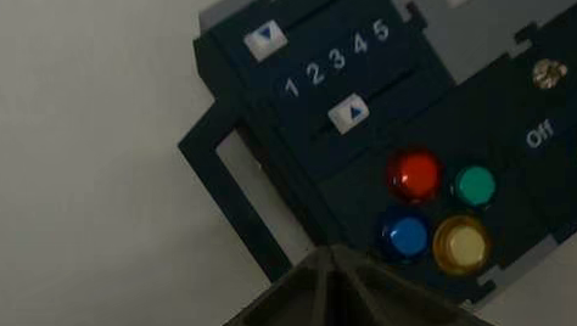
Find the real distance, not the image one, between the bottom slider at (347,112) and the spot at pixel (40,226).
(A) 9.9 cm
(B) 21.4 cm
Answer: B
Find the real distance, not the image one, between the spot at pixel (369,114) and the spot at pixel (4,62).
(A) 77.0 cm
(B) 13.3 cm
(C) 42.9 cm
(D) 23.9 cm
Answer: D
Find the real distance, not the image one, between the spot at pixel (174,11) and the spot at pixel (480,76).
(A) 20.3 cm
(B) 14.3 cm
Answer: A
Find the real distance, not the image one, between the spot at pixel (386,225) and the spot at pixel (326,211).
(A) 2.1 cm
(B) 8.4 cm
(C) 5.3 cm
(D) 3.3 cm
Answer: D
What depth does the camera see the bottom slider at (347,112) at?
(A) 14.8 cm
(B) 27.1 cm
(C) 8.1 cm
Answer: B
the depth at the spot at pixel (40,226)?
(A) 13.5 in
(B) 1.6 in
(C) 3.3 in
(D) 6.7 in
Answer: A
